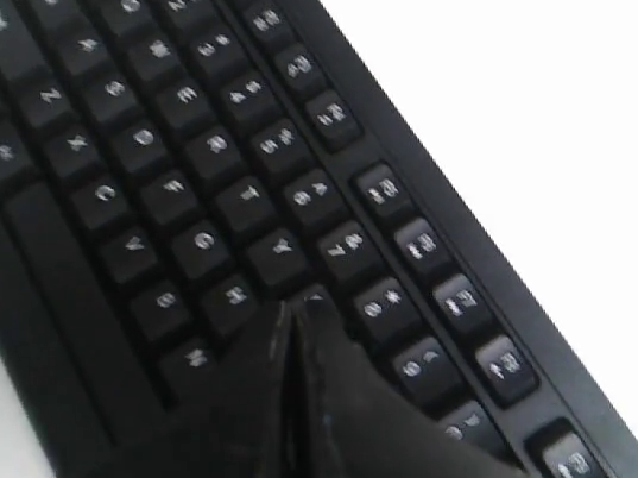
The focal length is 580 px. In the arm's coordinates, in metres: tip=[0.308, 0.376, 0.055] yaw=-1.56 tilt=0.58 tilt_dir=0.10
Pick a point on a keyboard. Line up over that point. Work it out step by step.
Keyboard: pixel (162, 149)
Where the gripper would land: (295, 365)
Offset right in the image ≈ -0.042 m
Offset up in the image ≈ 0.064 m
Image right, in the arm's axes = (cos(yaw), sin(yaw)) = (cos(-1.56), sin(-1.56)) = (0.011, -1.000)
Image up, in the arm's axes = (-sin(yaw), cos(yaw)) = (1.000, 0.011)
Move = offset right × image right + offset up × image up = -0.042 × (0.011, -1.000) + 0.064 × (1.000, 0.011) = (0.064, 0.043) m
New position = tip + move = (0.308, 0.376) + (0.064, 0.043) = (0.372, 0.419) m
Distance to move = √(0.064² + 0.043²) = 0.077 m
Lined up already (within 0.02 m)? 0.077 ≥ 0.02, so no
